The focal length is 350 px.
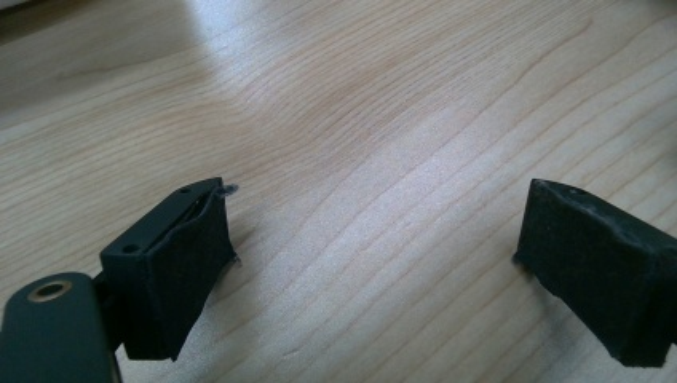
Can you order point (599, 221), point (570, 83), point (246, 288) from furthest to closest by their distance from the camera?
1. point (570, 83)
2. point (246, 288)
3. point (599, 221)

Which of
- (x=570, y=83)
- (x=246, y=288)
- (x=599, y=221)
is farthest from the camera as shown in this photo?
(x=570, y=83)

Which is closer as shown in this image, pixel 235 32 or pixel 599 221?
pixel 599 221

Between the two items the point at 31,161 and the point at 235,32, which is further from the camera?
the point at 235,32

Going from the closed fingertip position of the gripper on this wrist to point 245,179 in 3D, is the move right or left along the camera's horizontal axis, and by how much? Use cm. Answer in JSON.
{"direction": "left", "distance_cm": 4.0}

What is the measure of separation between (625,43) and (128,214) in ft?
0.62

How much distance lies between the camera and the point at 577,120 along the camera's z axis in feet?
0.39

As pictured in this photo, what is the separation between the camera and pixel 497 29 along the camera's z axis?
13.9 cm

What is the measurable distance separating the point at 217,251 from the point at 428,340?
0.06m

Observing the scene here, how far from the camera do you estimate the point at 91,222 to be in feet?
0.34

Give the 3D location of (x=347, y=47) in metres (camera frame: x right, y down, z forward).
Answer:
(0.004, -0.056, 0.135)

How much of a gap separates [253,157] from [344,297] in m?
0.05

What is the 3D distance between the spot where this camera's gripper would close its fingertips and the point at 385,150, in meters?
0.02

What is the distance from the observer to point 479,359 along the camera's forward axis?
8.6cm

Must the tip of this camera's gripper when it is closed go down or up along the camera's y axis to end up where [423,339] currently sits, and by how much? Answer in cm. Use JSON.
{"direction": "down", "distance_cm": 3.1}

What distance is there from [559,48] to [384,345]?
0.13 meters

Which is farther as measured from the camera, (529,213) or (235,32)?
(235,32)

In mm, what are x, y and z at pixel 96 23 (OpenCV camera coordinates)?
(-99, -69, 142)

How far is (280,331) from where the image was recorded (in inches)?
3.51

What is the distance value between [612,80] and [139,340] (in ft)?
0.55

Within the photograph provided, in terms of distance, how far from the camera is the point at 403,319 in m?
0.09

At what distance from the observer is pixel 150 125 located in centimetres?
11.8

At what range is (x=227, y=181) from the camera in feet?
0.36

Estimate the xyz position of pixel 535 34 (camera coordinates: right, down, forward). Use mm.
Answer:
(80, -63, 138)

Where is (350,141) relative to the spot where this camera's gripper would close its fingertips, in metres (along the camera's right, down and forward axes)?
(-0.006, -0.023, 0.003)

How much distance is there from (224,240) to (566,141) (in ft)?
0.37

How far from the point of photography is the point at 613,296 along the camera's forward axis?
62mm
